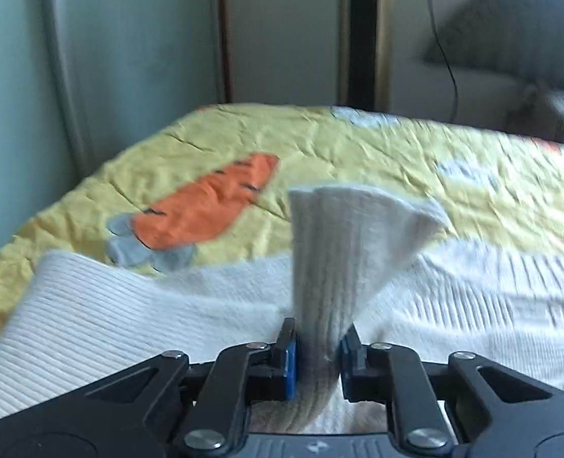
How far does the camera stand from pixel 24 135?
0.614 meters

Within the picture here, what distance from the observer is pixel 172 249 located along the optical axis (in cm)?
29.1

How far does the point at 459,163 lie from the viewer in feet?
1.402

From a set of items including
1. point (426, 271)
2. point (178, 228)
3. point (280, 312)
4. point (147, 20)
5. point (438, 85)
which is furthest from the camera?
point (438, 85)

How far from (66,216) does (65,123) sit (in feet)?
1.705

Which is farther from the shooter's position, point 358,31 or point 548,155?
point 358,31

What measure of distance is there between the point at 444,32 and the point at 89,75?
1.070 m

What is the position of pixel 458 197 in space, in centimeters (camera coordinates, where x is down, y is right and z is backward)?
(-3.3, 17.6, -35.3)

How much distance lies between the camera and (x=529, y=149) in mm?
479

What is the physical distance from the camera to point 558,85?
1032 millimetres

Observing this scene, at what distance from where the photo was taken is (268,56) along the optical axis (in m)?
1.325

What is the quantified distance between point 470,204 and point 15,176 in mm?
765

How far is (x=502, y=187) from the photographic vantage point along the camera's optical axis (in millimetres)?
374

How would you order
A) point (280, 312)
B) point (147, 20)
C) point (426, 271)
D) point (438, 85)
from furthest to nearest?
1. point (438, 85)
2. point (147, 20)
3. point (426, 271)
4. point (280, 312)

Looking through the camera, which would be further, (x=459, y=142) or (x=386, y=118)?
(x=386, y=118)

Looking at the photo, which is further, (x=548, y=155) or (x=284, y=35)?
(x=284, y=35)

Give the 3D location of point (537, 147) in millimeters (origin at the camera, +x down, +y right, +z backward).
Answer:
(-130, 394, -488)

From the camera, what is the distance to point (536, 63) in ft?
3.363

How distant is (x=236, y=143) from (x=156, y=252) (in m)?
0.235

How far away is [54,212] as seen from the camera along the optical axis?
0.336m

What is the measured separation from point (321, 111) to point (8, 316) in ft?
1.714

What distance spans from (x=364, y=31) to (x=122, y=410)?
2.924 feet

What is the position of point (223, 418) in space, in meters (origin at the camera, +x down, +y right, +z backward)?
(0.036, -0.012, -0.066)
